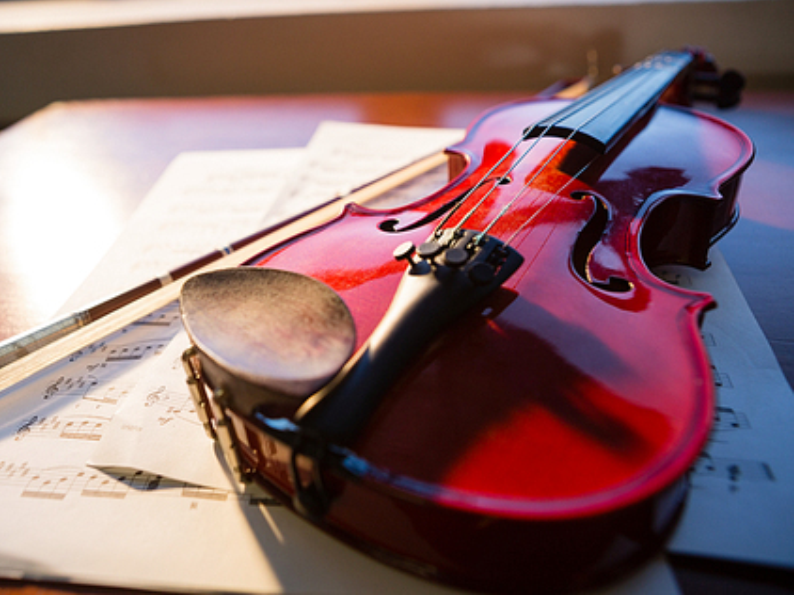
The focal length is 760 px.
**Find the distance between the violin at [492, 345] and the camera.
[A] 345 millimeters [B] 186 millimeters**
A

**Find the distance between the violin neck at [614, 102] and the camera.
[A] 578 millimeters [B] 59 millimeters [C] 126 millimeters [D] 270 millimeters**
A

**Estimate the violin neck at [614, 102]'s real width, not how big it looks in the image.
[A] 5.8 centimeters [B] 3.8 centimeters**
B

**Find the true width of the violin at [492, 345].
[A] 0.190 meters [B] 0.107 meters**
A

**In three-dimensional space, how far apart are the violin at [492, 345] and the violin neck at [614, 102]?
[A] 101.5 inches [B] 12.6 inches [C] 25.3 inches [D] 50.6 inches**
B

